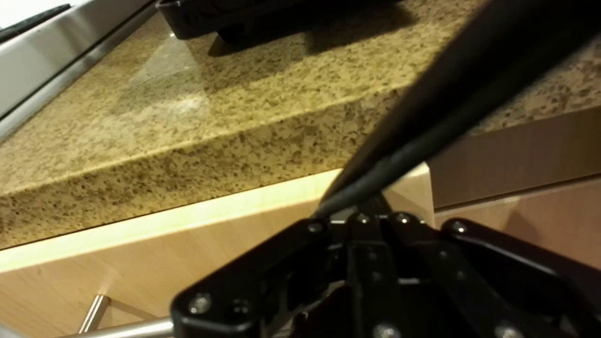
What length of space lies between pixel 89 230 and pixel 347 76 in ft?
0.583

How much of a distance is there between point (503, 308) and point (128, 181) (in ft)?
0.590

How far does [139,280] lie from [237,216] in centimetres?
8.2

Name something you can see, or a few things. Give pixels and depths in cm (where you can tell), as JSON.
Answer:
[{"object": "blurred black cable", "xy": [432, 113]}, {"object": "metal bar handle", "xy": [135, 328]}, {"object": "speckled counter", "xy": [188, 154], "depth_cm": 17.7}]

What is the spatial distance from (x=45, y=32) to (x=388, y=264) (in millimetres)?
418

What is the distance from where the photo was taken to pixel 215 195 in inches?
7.67

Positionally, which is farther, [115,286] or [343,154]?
[115,286]

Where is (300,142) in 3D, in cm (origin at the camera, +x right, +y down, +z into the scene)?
(-0.1, -1.4, 17.4)

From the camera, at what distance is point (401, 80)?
0.157m

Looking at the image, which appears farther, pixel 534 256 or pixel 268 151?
pixel 268 151

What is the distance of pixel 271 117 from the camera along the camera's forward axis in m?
0.166

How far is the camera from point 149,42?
0.385 metres

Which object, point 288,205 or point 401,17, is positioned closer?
point 288,205

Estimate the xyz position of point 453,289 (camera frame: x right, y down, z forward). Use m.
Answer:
(0.037, 0.029, 0.084)

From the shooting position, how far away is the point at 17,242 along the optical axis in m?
0.217

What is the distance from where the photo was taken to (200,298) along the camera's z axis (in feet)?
0.286

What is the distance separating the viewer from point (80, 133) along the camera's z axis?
227 mm

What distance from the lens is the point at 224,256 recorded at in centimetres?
19.5
